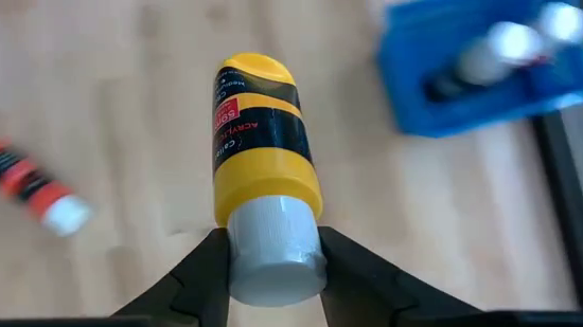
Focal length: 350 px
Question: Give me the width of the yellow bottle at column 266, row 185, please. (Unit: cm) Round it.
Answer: 3 cm.

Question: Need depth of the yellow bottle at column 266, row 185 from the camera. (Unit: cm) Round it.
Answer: 10 cm.

